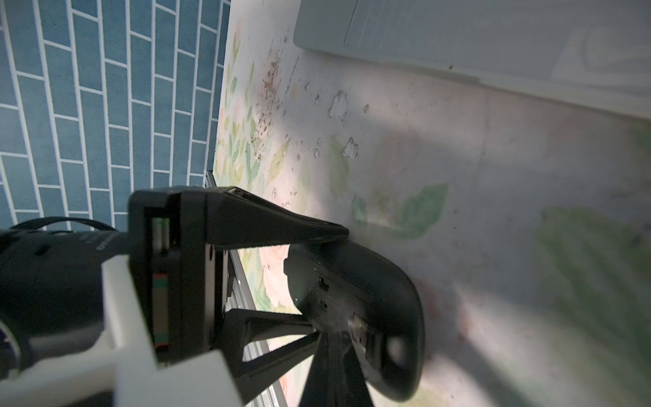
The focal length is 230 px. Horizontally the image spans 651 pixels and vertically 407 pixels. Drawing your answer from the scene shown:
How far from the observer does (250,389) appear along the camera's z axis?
11.7cm

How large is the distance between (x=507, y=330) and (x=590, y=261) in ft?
0.11

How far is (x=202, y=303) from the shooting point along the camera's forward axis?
3.91 inches

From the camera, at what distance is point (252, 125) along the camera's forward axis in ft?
1.08

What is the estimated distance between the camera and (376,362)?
10.4cm

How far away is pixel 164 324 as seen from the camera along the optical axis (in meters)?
0.10

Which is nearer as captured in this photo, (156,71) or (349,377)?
(349,377)

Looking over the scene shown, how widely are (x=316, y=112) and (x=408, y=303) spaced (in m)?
0.15

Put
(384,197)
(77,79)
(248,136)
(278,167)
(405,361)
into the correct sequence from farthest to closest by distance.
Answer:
(77,79)
(248,136)
(278,167)
(384,197)
(405,361)

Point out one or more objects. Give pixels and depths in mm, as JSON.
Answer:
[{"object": "receiver", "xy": [356, 325], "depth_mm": 112}]

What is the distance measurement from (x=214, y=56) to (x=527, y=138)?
2.266ft

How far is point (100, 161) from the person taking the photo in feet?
1.82

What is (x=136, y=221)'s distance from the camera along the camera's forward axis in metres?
0.09

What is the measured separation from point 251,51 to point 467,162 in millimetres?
361

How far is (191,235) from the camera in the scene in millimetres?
94

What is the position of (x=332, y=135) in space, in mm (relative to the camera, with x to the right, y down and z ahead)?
(3, -52, 170)

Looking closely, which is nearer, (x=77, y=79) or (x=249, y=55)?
(x=249, y=55)

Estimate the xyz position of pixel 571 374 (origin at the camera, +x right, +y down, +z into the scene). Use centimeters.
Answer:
(7.3, 4.6, 6.8)
